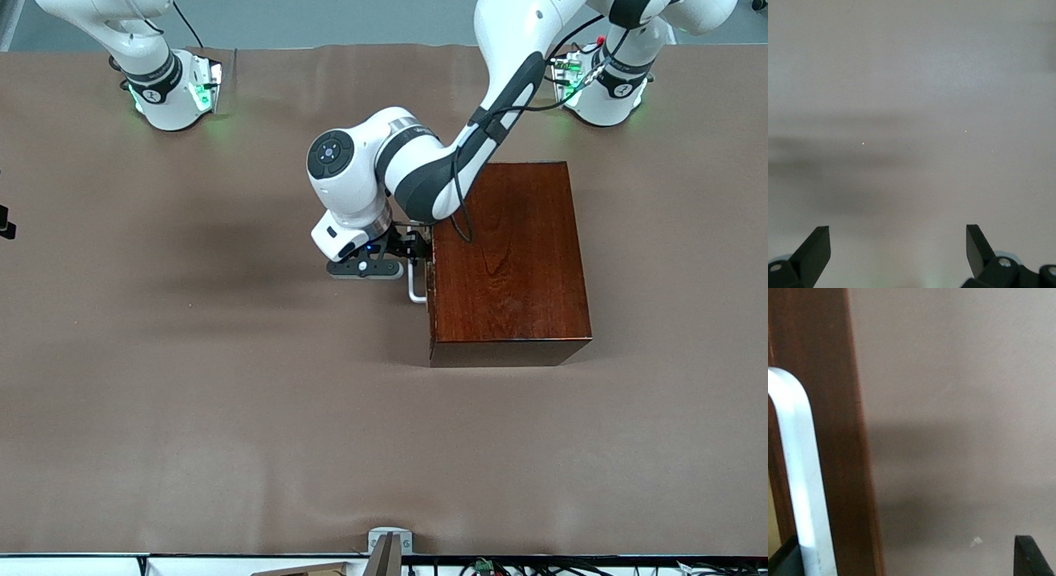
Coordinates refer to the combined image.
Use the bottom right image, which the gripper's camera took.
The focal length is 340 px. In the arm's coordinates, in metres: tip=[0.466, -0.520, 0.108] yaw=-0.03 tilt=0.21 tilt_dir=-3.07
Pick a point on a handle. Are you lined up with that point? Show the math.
Handle: at (808, 474)
Spot straight below the gripper: (952, 485)
Error right in the picture ≈ -0.032 m
Error up in the picture ≈ 0.046 m
Picture right, in the arm's axes = (cos(yaw), sin(yaw)) = (cos(-0.03), sin(-0.03)) = (1.000, -0.030)
Picture up, in the arm's axes = (-sin(yaw), cos(yaw)) = (0.030, 1.000)
Move = error right * picture right + error up * picture up = -0.032 * (1.000, -0.030) + 0.046 * (0.030, 1.000) = (-0.031, 0.047) m
Goal = tip + move = (0.466, -0.520) + (-0.031, 0.047) = (0.435, -0.473) m
Distance to move = sqrt((-0.031)^2 + 0.047^2) = 0.056 m
Lined up (within 0.02 m)? 0.056 >= 0.02, so no
